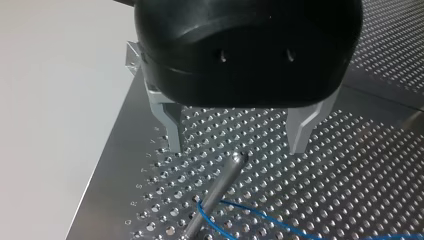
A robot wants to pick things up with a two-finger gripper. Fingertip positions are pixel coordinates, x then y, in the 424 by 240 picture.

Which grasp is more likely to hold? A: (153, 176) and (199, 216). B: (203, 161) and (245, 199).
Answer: B

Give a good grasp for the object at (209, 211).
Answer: [[203, 184], [249, 187]]

